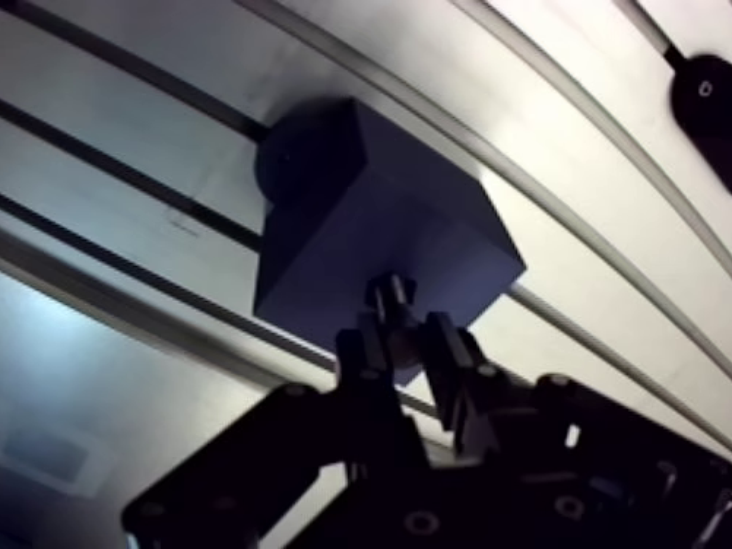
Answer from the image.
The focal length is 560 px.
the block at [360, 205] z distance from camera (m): 0.182
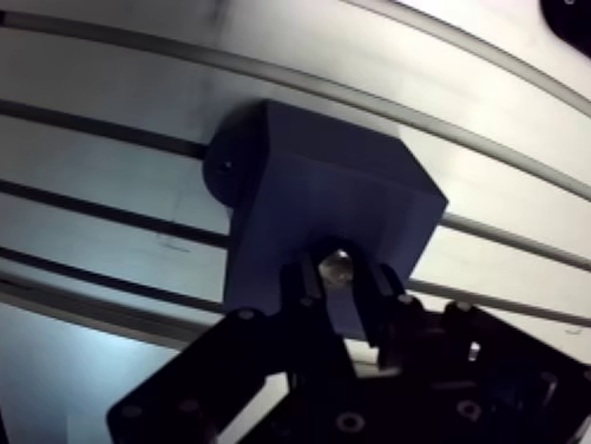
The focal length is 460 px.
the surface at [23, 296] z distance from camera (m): 0.262
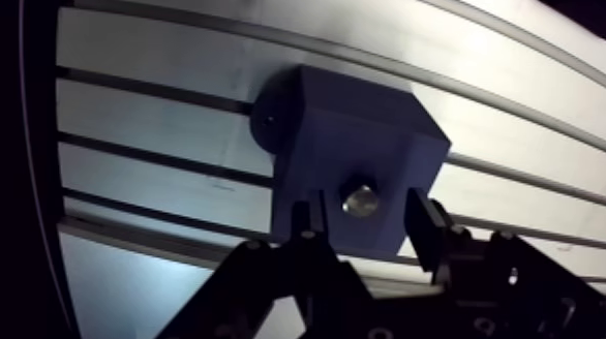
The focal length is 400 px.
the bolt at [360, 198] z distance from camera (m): 0.187
